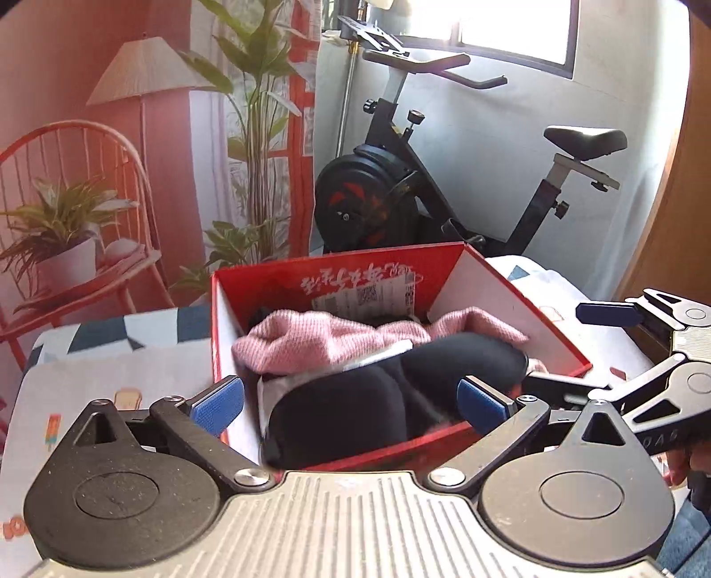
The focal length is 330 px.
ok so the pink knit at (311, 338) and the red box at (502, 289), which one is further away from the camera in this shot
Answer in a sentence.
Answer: Of the pink knit at (311, 338) and the red box at (502, 289), the camera is farther from the red box.
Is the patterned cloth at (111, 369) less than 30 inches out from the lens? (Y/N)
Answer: Y
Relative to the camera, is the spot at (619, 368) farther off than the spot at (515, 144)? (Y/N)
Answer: N
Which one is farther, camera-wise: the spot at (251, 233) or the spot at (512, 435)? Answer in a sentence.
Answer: As for the spot at (251, 233) and the spot at (512, 435), the farther away is the spot at (251, 233).
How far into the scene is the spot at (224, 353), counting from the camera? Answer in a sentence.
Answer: Looking through the camera, the spot at (224, 353) is about 10.0 inches away.
